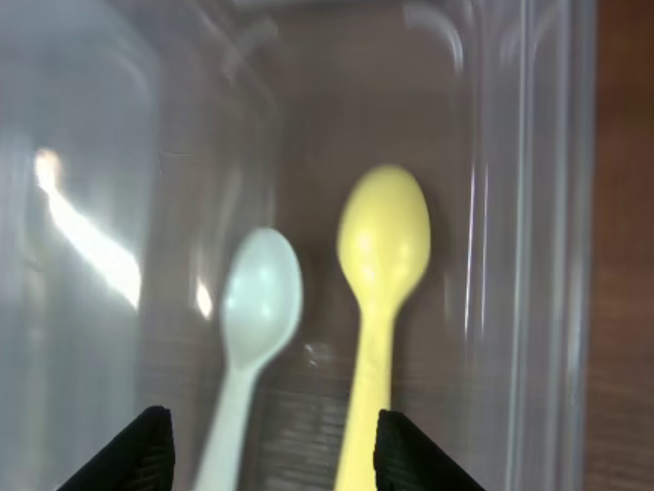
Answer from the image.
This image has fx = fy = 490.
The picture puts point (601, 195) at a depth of 19 cm.
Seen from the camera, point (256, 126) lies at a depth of 22 cm.
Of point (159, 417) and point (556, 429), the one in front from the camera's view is point (159, 417).
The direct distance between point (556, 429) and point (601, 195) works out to 9 cm.
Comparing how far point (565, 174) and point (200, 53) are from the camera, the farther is point (200, 53).
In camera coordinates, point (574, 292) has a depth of 19 cm.
